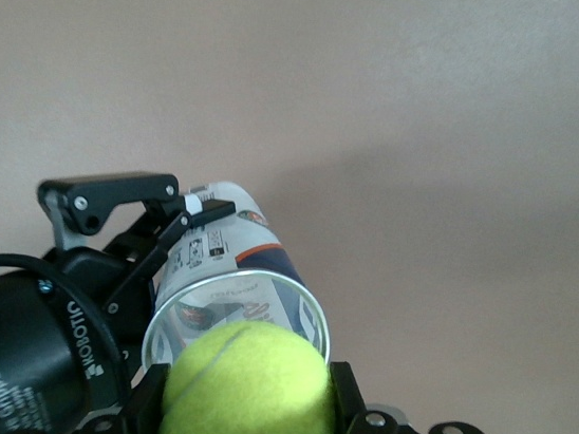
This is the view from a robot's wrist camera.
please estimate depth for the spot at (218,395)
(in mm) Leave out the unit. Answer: 121
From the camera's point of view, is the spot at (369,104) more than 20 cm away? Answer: yes
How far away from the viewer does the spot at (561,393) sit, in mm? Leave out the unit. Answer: 430
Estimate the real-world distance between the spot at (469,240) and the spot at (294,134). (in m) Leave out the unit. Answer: 0.201
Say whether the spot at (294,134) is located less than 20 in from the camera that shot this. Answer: yes
